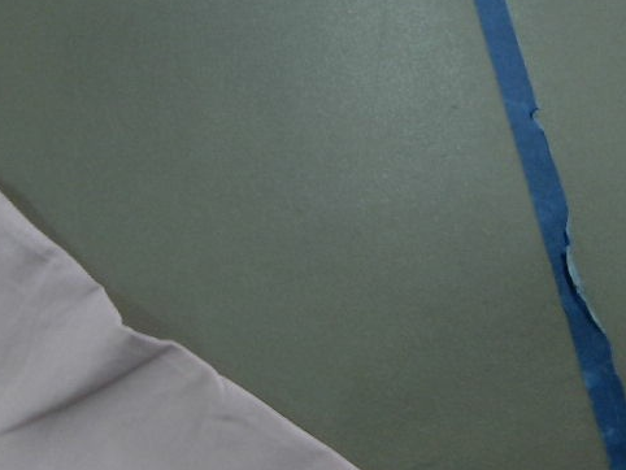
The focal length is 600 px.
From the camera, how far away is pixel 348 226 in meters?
0.189

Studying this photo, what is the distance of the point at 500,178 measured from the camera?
0.187 meters

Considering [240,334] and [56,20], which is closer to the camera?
[240,334]

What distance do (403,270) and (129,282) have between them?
0.285 ft

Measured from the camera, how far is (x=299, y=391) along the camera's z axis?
182 millimetres

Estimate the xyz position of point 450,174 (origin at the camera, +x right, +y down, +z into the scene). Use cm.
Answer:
(4.3, -1.9, 18.9)

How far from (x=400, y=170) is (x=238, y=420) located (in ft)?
0.300

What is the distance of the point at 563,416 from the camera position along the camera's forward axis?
17.3 centimetres

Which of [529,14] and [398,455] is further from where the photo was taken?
[529,14]

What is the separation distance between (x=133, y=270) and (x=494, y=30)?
142 mm

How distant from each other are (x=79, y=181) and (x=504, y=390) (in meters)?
0.150

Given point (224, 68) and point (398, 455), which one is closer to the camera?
point (398, 455)

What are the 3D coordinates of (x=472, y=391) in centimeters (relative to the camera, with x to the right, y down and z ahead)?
(4.6, 4.6, 17.7)

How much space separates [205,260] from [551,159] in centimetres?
11.3

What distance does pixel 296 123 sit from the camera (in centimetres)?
19.7

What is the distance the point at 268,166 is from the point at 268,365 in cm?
6.3

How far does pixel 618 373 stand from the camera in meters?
0.174

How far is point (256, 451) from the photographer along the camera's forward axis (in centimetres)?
18.0

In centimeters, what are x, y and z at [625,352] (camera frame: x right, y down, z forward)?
(9.0, 3.4, 17.5)

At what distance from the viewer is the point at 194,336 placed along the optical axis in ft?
0.615

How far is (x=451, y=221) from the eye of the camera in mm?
187
